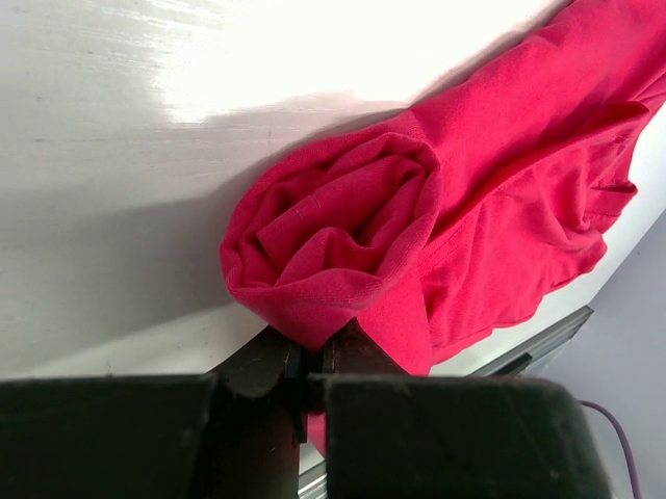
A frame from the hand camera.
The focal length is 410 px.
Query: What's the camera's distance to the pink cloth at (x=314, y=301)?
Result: approximately 10.3 cm
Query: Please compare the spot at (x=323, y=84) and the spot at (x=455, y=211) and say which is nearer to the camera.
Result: the spot at (x=323, y=84)
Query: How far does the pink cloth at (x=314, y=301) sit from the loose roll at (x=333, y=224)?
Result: approximately 3.3 cm
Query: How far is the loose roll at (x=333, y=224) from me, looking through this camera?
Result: approximately 12.7 cm
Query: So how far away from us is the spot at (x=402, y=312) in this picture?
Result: approximately 17.3 cm
